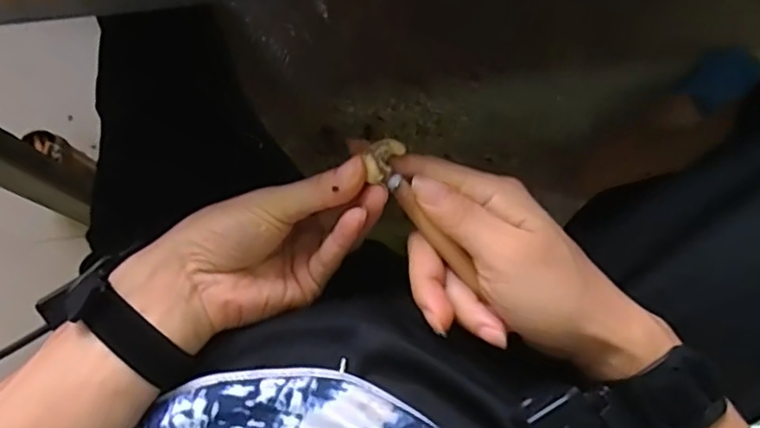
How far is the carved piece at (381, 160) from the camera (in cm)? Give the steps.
Edge pixels: (384, 138), (384, 184)
True size ~ 2.4 cm
Apparent size = 184 - 138 = 46 px
Focal length ~ 600 px
Depth = focal length * true size / apparent size = 600 * 2.4 / 46 = 31.3 cm
